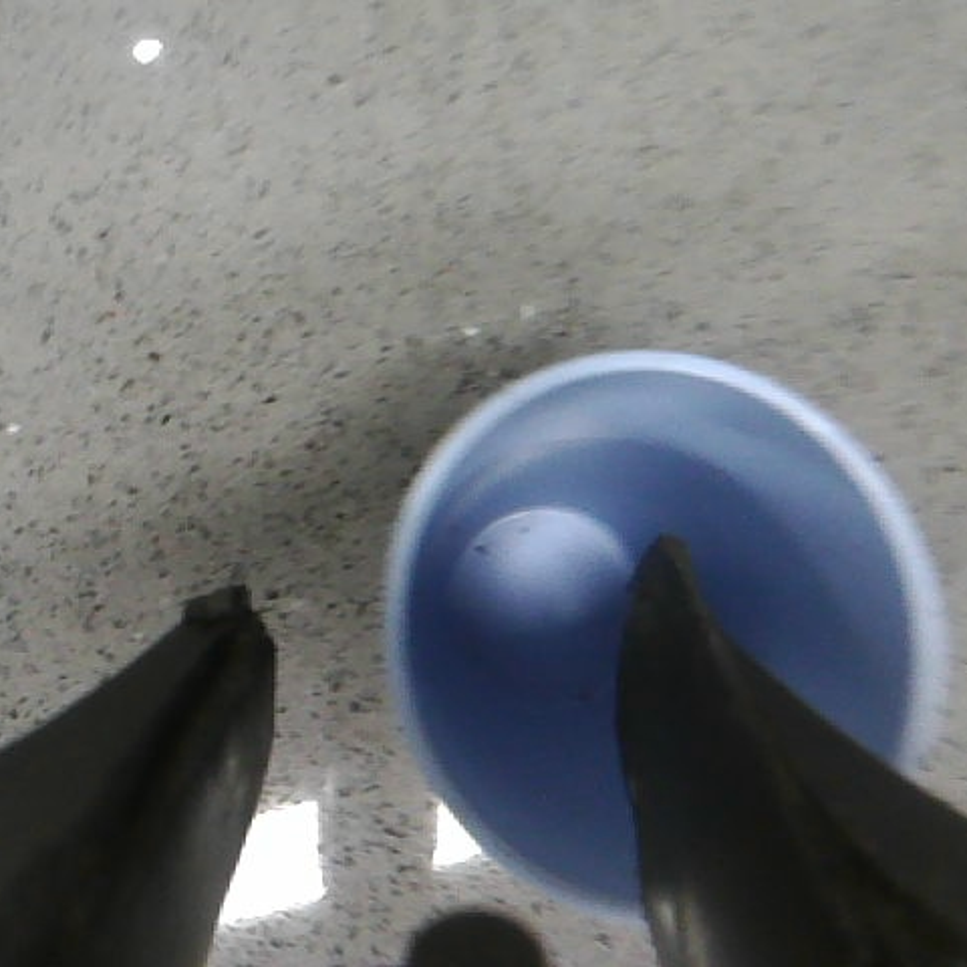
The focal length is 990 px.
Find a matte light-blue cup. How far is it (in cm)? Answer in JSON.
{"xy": [611, 452], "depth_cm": 18.7}
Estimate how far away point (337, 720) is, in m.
0.235
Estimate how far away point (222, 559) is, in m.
0.239
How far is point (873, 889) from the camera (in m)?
0.066
